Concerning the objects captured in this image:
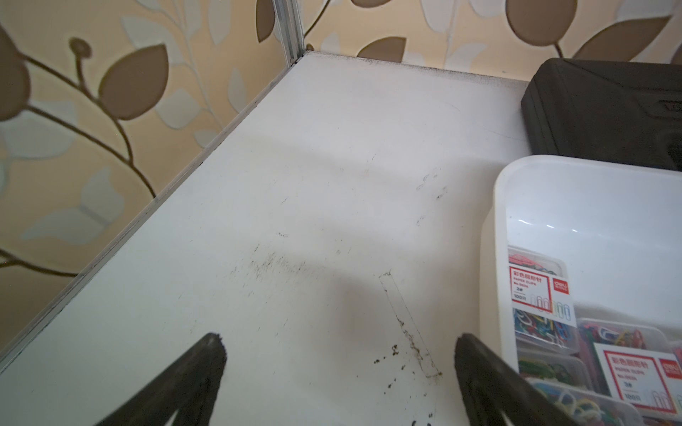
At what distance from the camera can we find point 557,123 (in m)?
0.251

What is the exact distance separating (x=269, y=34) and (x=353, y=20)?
16.9cm

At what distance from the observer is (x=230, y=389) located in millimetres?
187

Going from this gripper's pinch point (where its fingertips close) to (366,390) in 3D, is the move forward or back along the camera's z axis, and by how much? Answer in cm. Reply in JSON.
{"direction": "forward", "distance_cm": 8.5}

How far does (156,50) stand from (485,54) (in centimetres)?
50.3

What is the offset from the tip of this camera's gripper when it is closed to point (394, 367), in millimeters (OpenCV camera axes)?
(42, 65, 92)

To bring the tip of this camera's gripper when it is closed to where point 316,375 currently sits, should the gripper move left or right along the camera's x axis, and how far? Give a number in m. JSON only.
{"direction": "left", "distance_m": 0.019}

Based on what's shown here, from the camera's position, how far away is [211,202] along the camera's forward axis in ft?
0.964

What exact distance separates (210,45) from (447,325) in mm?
477

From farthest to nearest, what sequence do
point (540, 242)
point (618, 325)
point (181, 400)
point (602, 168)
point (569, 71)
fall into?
point (569, 71) → point (540, 242) → point (602, 168) → point (618, 325) → point (181, 400)

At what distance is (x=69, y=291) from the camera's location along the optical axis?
0.289 meters

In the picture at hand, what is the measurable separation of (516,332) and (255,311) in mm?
211

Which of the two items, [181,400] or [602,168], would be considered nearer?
[181,400]

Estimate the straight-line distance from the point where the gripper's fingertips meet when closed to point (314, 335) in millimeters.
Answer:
121

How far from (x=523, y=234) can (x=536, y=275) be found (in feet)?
0.185

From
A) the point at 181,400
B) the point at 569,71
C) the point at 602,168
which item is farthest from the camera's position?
the point at 569,71

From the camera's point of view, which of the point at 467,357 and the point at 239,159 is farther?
the point at 239,159

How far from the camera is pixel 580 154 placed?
216 mm

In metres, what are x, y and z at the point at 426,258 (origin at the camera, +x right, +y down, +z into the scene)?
(0.085, 0.043, 0.235)

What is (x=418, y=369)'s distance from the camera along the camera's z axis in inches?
7.31

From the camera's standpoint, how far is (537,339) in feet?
0.557

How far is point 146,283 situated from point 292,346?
6.60 inches

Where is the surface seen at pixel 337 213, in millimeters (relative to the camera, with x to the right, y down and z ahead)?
(-3, 1, 271)

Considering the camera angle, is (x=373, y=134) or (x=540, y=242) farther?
(x=373, y=134)

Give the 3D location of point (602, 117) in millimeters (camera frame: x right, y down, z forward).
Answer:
(257, -87, 233)

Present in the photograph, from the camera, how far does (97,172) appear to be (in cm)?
29.0

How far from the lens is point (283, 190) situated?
296mm
